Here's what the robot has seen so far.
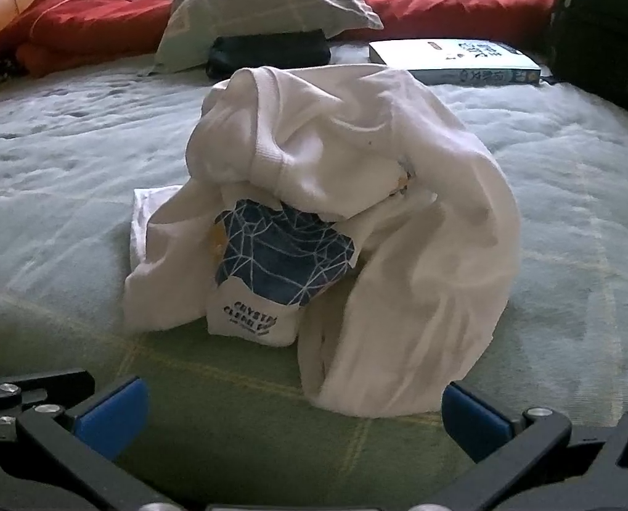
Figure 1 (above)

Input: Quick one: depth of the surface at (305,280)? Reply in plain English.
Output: About 10.0 inches from the camera.
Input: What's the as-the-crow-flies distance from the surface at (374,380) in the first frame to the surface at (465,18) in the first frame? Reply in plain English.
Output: Roughly 32.8 inches in a straight line.
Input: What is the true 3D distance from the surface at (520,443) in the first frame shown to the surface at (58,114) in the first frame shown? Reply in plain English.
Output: About 32.8 inches.
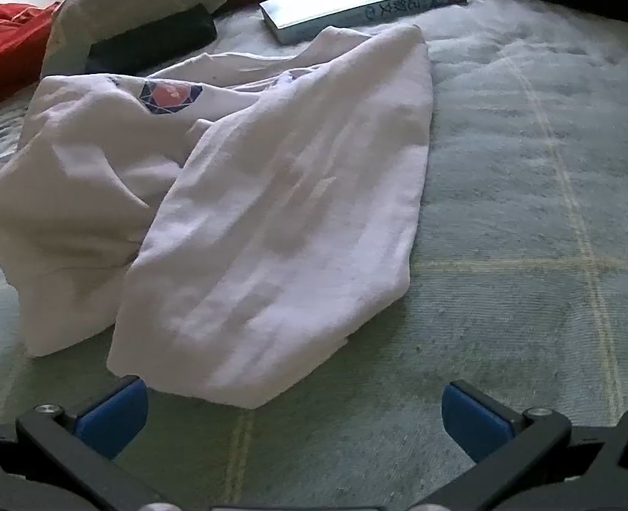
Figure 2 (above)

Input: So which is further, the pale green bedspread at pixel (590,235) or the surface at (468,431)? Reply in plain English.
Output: The pale green bedspread at pixel (590,235), it's more distant.
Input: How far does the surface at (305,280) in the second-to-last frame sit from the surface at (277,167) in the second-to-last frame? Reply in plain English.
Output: Just about 2.5 inches.
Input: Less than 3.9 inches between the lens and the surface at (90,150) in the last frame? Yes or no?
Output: no
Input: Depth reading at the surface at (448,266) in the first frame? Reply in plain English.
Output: Roughly 10.3 inches from the viewpoint.
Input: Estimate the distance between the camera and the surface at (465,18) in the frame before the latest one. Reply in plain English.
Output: Estimated at 31.8 inches.
